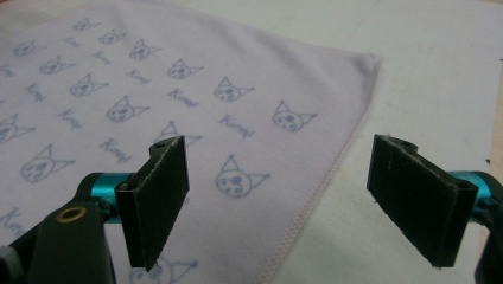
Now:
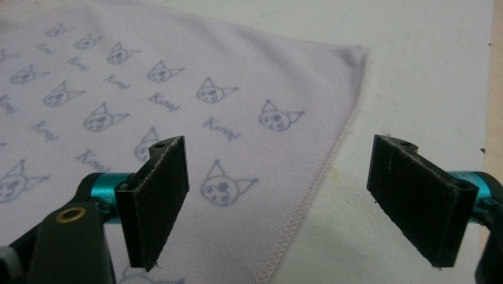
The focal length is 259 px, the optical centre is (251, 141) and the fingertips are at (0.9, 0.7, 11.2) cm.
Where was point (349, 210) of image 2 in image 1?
[354, 208]
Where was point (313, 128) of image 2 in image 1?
[324, 130]
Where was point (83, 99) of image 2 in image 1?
[107, 91]
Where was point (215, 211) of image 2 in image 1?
[228, 202]
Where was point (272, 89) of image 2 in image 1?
[286, 91]
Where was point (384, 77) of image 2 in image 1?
[396, 86]
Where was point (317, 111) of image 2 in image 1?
[329, 115]
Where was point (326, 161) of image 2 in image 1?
[336, 162]
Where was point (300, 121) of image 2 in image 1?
[312, 123]
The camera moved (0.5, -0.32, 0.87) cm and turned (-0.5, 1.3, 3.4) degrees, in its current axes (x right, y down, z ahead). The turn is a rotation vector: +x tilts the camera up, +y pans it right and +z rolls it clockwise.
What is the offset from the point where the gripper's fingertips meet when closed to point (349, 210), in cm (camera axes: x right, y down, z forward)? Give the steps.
Match in image 1: (354, 208)
Lens distortion: small
Without the rotation = (354, 208) rotated by (0.5, -1.3, -3.4) degrees = (351, 199)
Disparity in y = 199 - 210 = -11 px
Pixels from centre = 199 - 141 = 58 px
Depth = (focal length × move down - pixels from centre × move ahead) / disparity = (259 × (-0.32) - 58 × 0.87) / (-11) = (-82.88 - 50.46) / (-11) = -133.34 / (-11) = 12.1 cm
Right of the camera = (x - centre x) × depth / focal length = (349 - 251) × 12.1 / 259 = 4.6 cm
Down from the camera = (y - centre y) × depth / focal length = (210 - 141) × 12.1 / 259 = 3.2 cm
From the fingertips = (right, down, depth) - fingertips = (4.6, 3.2, 12.1) - (0.9, 0.7, 11.2) = (3.7, 2.5, 0.9) cm
Would the fingertips close on that exact spot? no
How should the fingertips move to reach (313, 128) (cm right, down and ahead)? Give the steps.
Match in image 1: (324, 130)
Lens distortion: small
Without the rotation = (324, 130) rotated by (0.5, -1.3, -3.4) degrees = (317, 124)
Disparity in x = 317 - 313 = 4 px, too small to triangulate
Depth by eye ≈ 16.6 cm
Right of the camera = (x - centre x) × depth / focal length = (313 - 251) × 16.6 / 259 = 4.0 cm
Down from the camera = (y - centre y) × depth / focal length = (128 - 141) × 16.6 / 259 = -0.8 cm
From the fingertips = (right, down, depth) - fingertips = (4.0, -0.8, 16.6) - (0.9, 0.7, 11.2) = (3.1, -1.5, 5.4) cm
Would the fingertips close on that exact spot? no
